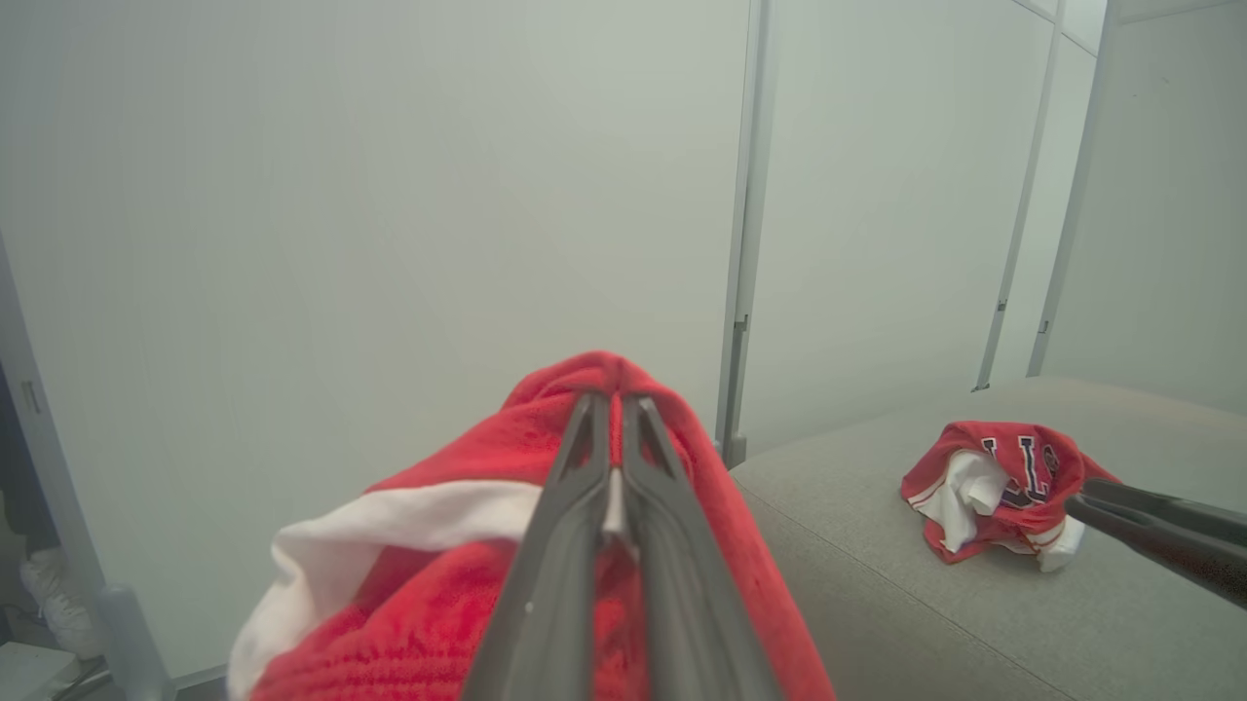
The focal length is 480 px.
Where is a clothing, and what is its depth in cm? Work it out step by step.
Location: (994, 480)
Edges: (1004, 545), (1015, 423)
Size in the image = sqrt((1015 - 1004)^2 + (545 - 423)^2) = 122 px
True size: about 12.0 cm
Depth = focal length * true size / size in the image = 480 * 12.0 / 122 = 47.2 cm
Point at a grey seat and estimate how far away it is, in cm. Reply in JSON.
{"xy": [976, 629], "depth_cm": 40.5}
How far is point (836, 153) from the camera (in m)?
0.95
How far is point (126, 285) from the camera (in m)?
0.49
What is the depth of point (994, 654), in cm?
38.7
